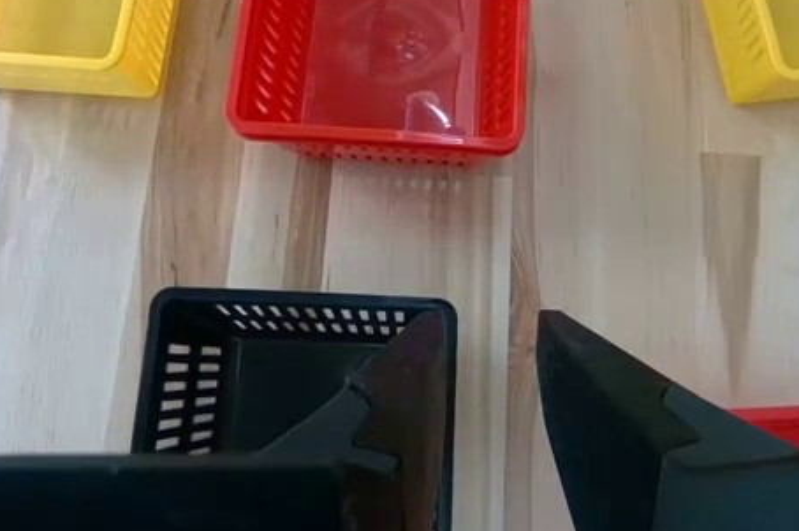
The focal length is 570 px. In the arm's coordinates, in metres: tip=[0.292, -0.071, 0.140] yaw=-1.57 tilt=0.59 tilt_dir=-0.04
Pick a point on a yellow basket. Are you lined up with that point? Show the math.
Yellow basket: pixel (29, 0)
Where the gripper would land: (461, 365)
Gap right in the image ≈ -0.224 m
Gap up in the image ≈ 0.186 m
Image right, in the arm's axes = (cos(yaw), sin(yaw)) = (cos(-1.57), sin(-1.57)) = (0.001, -1.000)
Image up, in the arm's axes = (-sin(yaw), cos(yaw)) = (1.000, 0.001)
Move = gap right × image right + gap up × image up = -0.224 × (0.001, -1.000) + 0.186 × (1.000, 0.001) = (0.186, 0.224) m
Goal = tip + move = (0.292, -0.071) + (0.186, 0.224) = (0.478, 0.153) m
Length of the move = √(0.186² + 0.224²) = 0.291 m
Lined up (within 0.02 m)? 0.291 ≥ 0.02, so no
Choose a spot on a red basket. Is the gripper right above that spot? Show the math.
Red basket: pixel (381, 74)
Where the gripper would land: (461, 365)
Gap right in the image ≈ -0.040 m
Gap up in the image ≈ 0.145 m
Image right, in the arm's axes = (cos(yaw), sin(yaw)) = (cos(-1.57), sin(-1.57)) = (0.001, -1.000)
Image up, in the arm's axes = (-sin(yaw), cos(yaw)) = (1.000, 0.001)
Move = gap right × image right + gap up × image up = -0.040 × (0.001, -1.000) + 0.145 × (1.000, 0.001) = (0.145, 0.040) m
Goal = tip + move = (0.292, -0.071) + (0.145, 0.040) = (0.437, -0.031) m
Length of the move = √(0.145² + 0.040²) = 0.150 m
Lined up (within 0.02 m)? 0.150 ≥ 0.02, so no
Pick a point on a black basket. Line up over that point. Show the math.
Black basket: pixel (256, 352)
Where the gripper would land: (461, 365)
Gap right in the image ≈ -0.094 m
Gap up in the image ≈ 0.006 m
Image right, in the arm's axes = (cos(yaw), sin(yaw)) = (cos(-1.57), sin(-1.57)) = (0.001, -1.000)
Image up, in the arm's axes = (-sin(yaw), cos(yaw)) = (1.000, 0.001)
Move = gap right × image right + gap up × image up = -0.094 × (0.001, -1.000) + 0.006 × (1.000, 0.001) = (0.006, 0.094) m
Goal = tip + move = (0.292, -0.071) + (0.006, 0.094) = (0.298, 0.023) m
Length of the move = √(0.006² + 0.094²) = 0.094 m
Lined up before moving (within 0.02 m)? 0.094 ≥ 0.02, so no
